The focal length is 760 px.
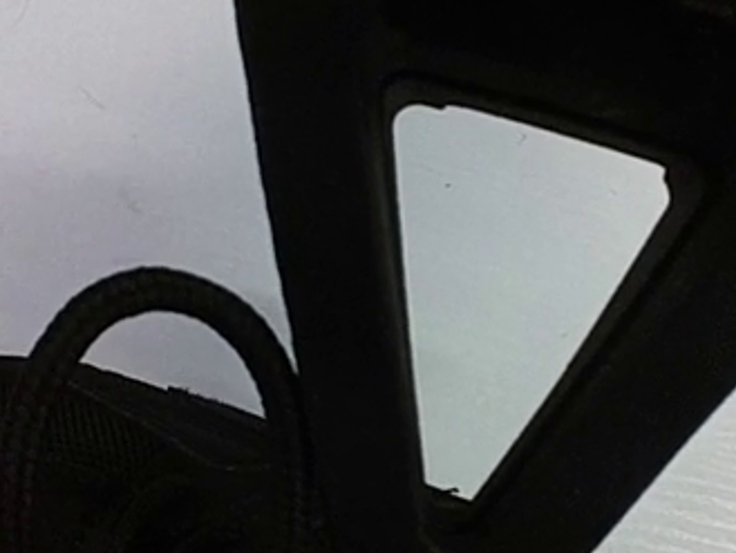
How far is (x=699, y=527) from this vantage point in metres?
0.192

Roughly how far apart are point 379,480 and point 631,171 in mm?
243

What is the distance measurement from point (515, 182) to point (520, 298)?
54 mm

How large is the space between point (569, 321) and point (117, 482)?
0.499ft

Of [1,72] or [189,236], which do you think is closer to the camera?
[189,236]

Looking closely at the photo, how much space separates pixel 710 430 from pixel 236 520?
153 mm

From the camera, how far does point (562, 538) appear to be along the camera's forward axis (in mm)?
66

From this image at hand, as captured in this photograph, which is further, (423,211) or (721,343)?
(423,211)

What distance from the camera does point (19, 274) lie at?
0.252 meters

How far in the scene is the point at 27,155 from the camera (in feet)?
0.949

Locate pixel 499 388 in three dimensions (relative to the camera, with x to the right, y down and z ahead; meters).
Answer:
(0.039, 0.033, 0.222)

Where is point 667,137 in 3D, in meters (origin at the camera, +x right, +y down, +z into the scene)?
(0.025, -0.012, 0.059)

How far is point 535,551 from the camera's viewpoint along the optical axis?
67mm

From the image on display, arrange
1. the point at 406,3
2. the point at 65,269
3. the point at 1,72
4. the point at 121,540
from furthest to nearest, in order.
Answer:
the point at 1,72 > the point at 65,269 > the point at 121,540 > the point at 406,3

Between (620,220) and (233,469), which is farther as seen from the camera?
(620,220)

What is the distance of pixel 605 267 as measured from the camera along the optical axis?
249 millimetres

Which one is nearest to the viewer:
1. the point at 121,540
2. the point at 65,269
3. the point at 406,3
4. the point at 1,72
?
the point at 406,3

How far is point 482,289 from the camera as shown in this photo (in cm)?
24.5

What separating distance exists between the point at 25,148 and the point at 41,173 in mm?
19

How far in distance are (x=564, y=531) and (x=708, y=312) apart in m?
0.024

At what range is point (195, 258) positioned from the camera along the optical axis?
25.4 centimetres

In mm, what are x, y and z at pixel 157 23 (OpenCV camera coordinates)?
(-102, -120, 344)

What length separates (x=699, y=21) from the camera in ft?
0.170
